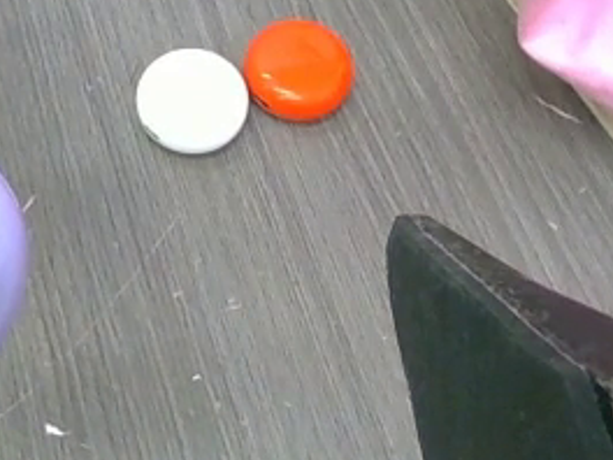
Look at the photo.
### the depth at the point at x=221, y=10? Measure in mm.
433

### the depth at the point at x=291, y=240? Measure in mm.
391

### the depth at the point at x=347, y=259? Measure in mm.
393

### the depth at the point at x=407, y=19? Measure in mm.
452

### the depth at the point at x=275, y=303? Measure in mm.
378

